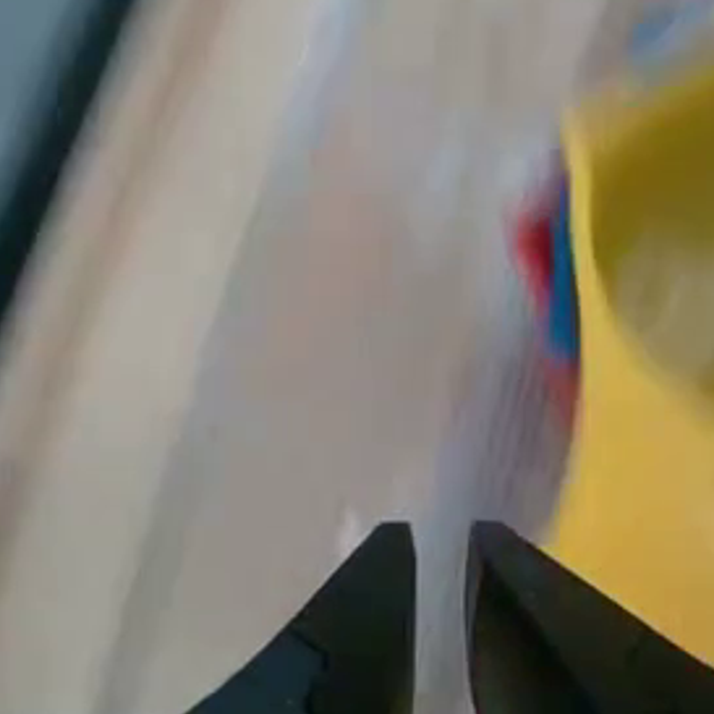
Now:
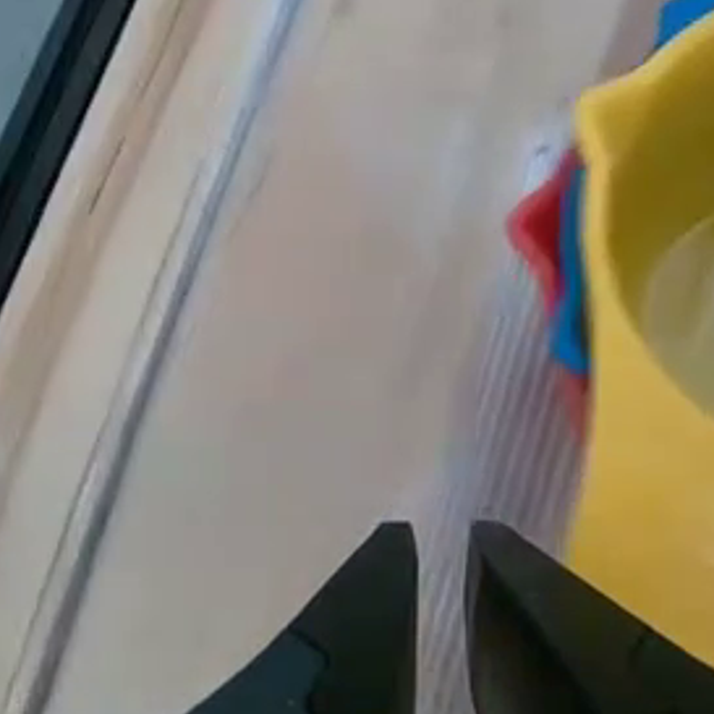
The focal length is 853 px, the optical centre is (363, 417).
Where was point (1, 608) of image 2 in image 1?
[25, 593]
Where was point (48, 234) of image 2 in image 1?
[62, 238]
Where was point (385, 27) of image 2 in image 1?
[382, 41]
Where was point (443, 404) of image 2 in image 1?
[442, 395]
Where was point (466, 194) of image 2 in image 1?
[461, 199]
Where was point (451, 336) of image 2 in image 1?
[449, 332]
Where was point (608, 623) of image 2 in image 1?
on the gripper
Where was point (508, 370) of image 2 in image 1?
[503, 363]
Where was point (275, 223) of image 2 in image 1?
[281, 227]
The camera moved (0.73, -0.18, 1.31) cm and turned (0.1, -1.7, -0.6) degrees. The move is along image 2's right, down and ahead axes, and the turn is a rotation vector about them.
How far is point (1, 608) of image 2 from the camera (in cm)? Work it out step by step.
Match in image 1: (25, 593)
Lens distortion: small
Corrected for the turn = (25, 593) rotated by (-0.1, 1.7, 0.6) degrees = (52, 589)
Shift in x = 52 - 1 = 51 px
Pixels from centre = 52 - 363 = -311 px
Depth = (focal length · move right - pixels from centre · move ahead) / shift = (853 · 0.73 - (-311) · 1.31) / 51 = (622.69 - (-407.41)) / 51 = 1030.1 / 51 = 20.2 cm
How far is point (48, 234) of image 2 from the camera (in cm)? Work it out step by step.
Match in image 1: (62, 238)
Lens distortion: small
Corrected for the turn = (62, 238) rotated by (-0.1, 1.7, 0.6) degrees = (92, 238)
Shift in x = 92 - 48 = 44 px
Pixels from centre = 92 - 363 = -271 px
Depth = (focal length · move right - pixels from centre · move ahead) / shift = (853 · 0.73 - (-271) · 1.31) / 44 = (622.69 - (-355.01)) / 44 = 977.7 / 44 = 22.2 cm
